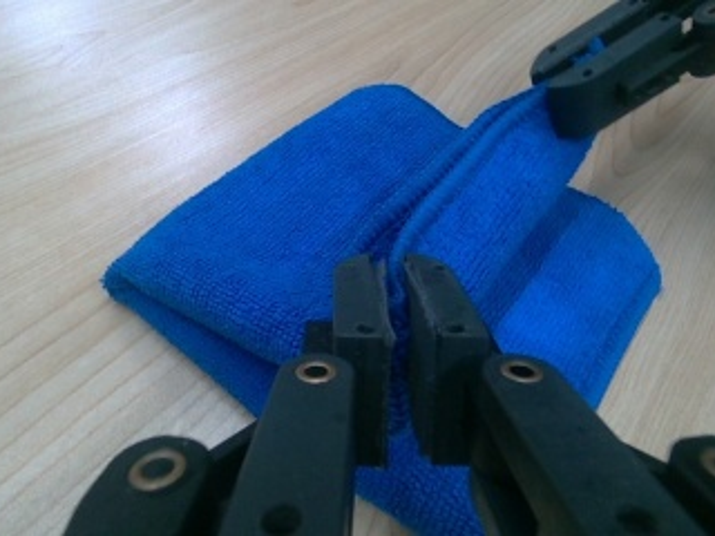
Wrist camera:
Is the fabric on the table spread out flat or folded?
The fabric is folded over itself, with part of it pinched up by grippers.
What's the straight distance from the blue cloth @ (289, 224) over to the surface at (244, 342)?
48 mm.
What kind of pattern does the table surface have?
The table has a light wood grain pattern with streaky lines.
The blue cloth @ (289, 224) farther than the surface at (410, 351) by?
78 mm.
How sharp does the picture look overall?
Slightly soft and grainy
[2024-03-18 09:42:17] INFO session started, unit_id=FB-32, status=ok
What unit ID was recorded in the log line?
The unit ID recorded in the log line was FB-32.
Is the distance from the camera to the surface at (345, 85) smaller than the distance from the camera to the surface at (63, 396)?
No.
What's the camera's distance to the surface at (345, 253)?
164 mm.
